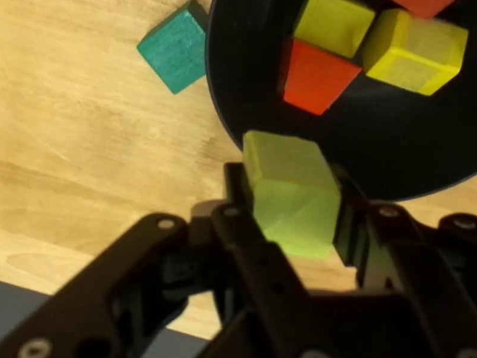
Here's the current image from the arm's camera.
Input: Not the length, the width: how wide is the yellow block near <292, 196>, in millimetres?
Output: 29 mm
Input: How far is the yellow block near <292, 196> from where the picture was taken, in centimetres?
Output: 14 cm
